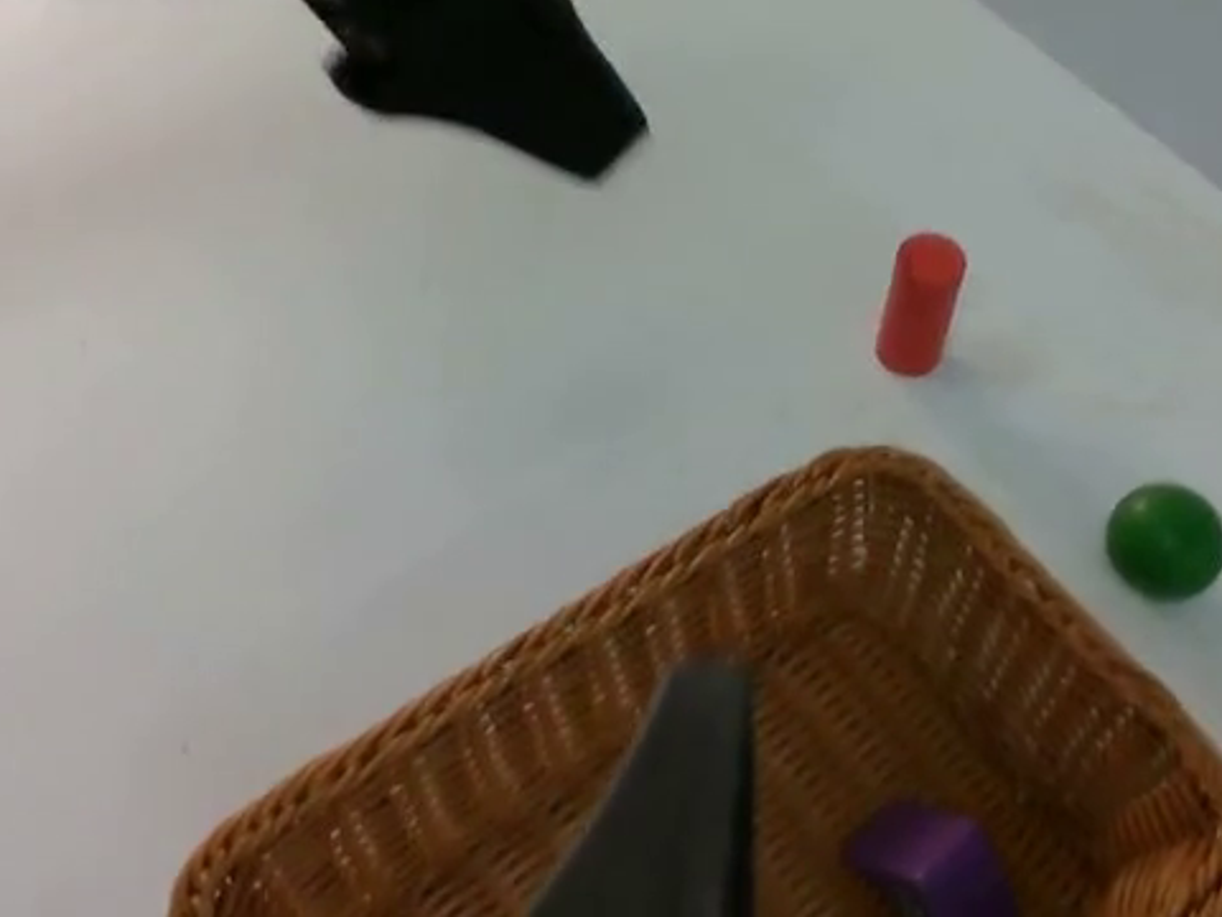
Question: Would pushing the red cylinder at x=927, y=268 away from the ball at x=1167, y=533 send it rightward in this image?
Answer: no

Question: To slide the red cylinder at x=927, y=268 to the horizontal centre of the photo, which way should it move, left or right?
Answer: left

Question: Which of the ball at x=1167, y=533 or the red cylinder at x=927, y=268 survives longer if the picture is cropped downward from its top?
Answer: the ball

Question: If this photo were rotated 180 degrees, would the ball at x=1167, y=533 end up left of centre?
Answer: yes

